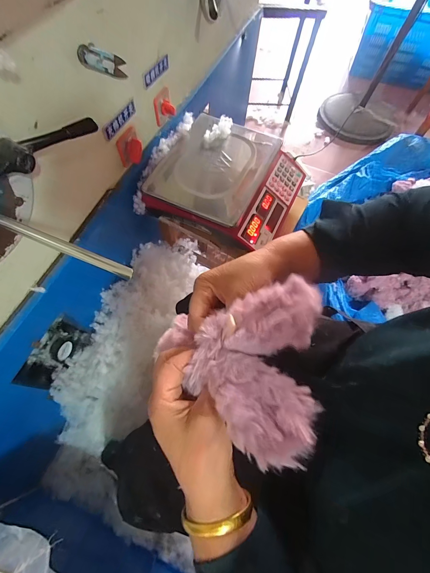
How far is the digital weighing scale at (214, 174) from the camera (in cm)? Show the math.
Edge pixels: (160, 160), (287, 214)
Physical span ~ 32.9 cm
Apparent span = sqrt((287 - 160)**2 + (214 - 160)**2) = 138 px
Focal length ~ 270 px
Distance from the camera = focal length * physical span / apparent span = 270 * 32.9 / 138 = 64.4 cm
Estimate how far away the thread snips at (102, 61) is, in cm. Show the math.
Edge pixels: (76, 52), (128, 77)
Physical span ~ 9.0 cm
Apparent span = sqrt((128 - 76)**2 + (77 - 52)**2) = 58 px
Distance from the camera = focal length * physical span / apparent span = 270 * 9.0 / 58 = 41.9 cm
